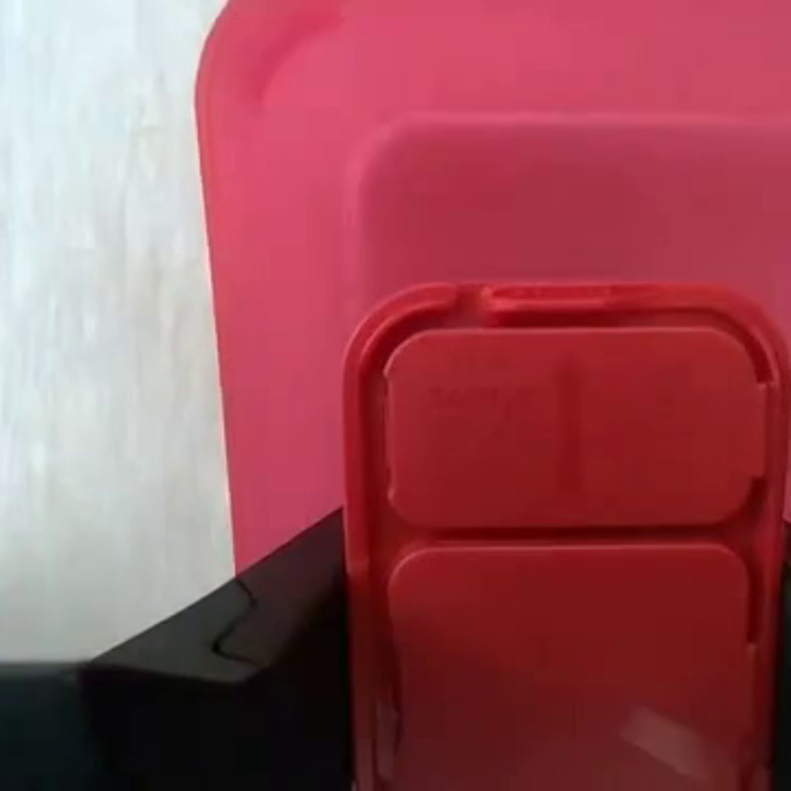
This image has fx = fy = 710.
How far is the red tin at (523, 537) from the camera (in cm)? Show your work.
Actual size ≈ 4.8 cm
Edges: (346, 537), (783, 537)
Apparent size = 783 - 346 = 437 px
Depth = focal length * actual size / apparent size = 710 * 4.8 / 437 = 7.8 cm
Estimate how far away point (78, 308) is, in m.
0.165
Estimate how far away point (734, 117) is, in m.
0.162
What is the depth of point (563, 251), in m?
0.166
